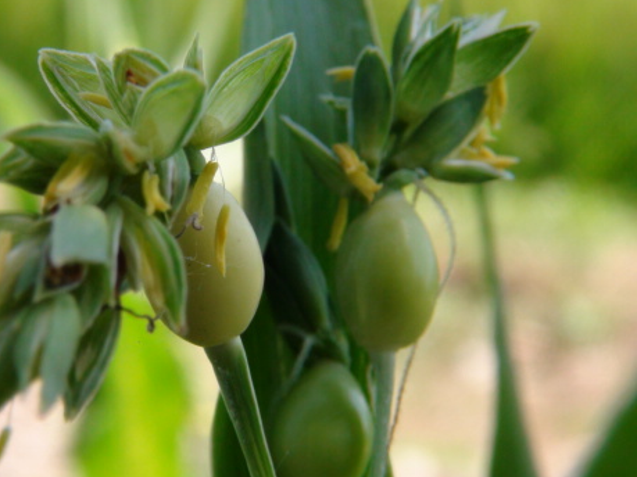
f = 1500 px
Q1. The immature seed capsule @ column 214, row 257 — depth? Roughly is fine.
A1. 96 mm

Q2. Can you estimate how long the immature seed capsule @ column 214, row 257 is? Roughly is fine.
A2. 10 mm

